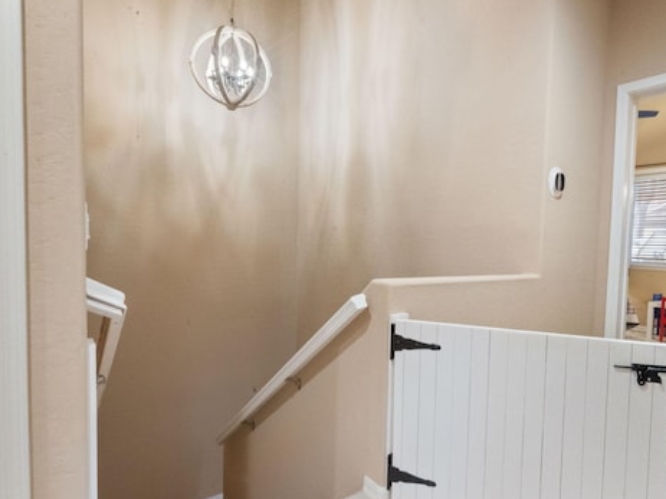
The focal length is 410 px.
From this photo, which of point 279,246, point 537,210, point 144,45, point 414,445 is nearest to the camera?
point 414,445

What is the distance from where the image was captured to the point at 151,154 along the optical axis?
3.53 m

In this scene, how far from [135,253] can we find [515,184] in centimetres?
290

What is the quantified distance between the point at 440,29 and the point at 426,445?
101 inches

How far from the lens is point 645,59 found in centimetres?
248

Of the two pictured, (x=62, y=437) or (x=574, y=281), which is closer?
(x=62, y=437)

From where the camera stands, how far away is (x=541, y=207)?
2187 millimetres

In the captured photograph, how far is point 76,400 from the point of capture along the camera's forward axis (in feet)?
3.68

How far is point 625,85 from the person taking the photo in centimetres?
254

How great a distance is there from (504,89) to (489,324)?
139 centimetres

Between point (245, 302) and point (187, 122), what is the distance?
165 centimetres

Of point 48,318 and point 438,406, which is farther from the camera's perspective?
point 438,406

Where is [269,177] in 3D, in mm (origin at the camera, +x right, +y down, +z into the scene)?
(-584, -683, 4093)

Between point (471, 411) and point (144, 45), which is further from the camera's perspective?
point (144, 45)

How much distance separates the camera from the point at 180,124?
12.0 ft

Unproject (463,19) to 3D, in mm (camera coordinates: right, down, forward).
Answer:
(846, -1462, 2612)

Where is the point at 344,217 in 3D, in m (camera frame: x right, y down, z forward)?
(0.12, -0.27, 3.63)

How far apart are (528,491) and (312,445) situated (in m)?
1.15

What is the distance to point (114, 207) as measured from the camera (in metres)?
3.39

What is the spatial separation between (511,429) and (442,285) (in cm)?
67

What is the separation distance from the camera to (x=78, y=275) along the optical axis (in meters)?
1.12

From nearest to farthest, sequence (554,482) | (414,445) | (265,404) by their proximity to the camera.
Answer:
(554,482) → (414,445) → (265,404)

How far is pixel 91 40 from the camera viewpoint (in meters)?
3.31
